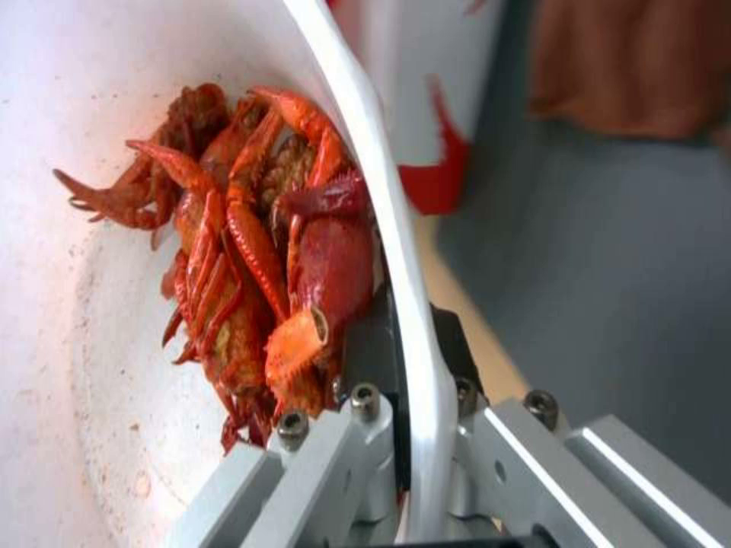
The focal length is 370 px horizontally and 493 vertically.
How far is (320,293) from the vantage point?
4.63 inches

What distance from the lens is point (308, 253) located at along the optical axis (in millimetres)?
121
